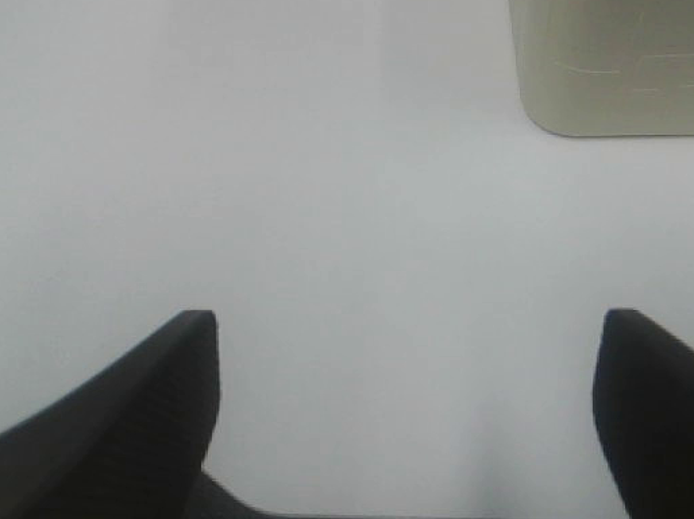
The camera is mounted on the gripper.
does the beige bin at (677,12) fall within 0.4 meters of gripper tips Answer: Yes
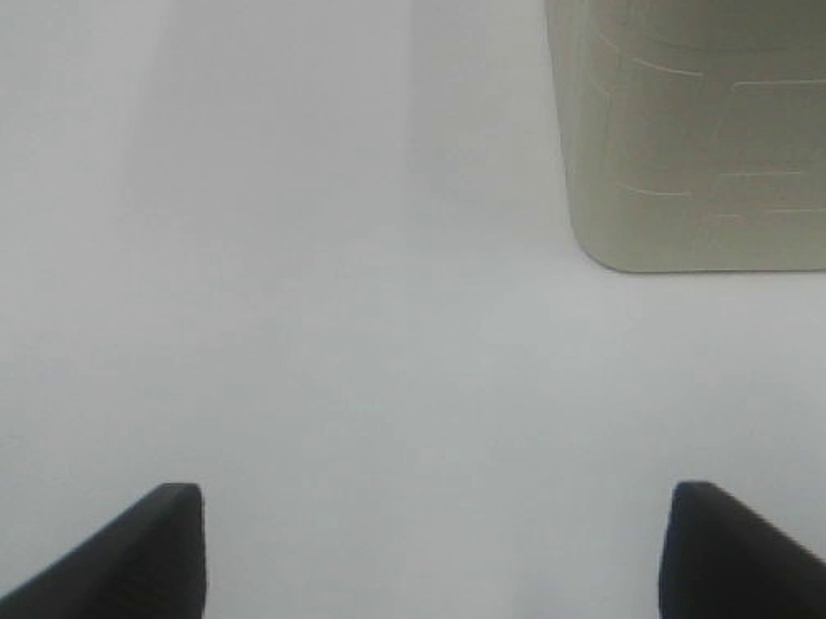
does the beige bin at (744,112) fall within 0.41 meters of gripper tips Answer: Yes
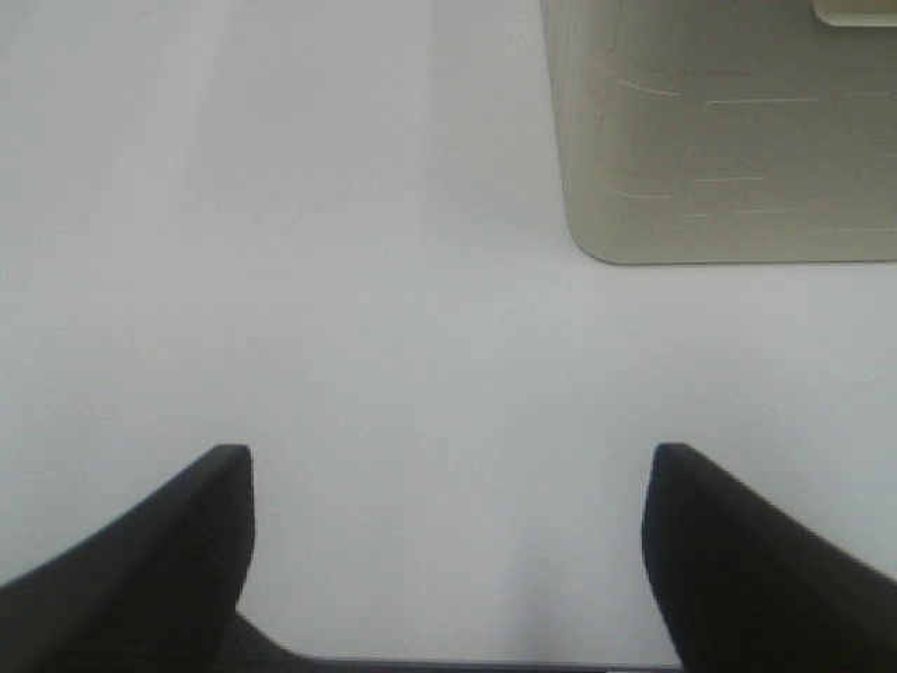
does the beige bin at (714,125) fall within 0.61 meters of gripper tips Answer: Yes
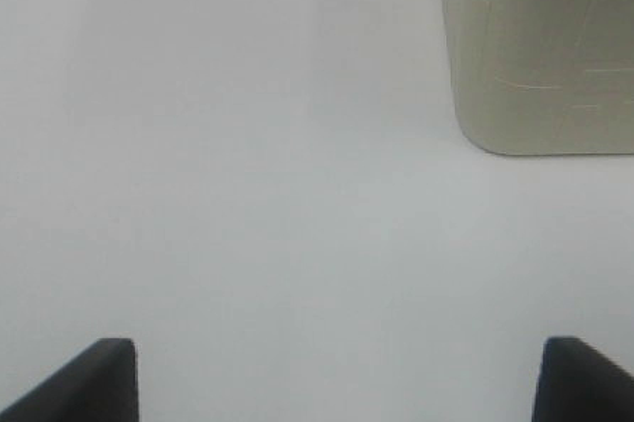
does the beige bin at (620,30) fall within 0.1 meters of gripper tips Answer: No
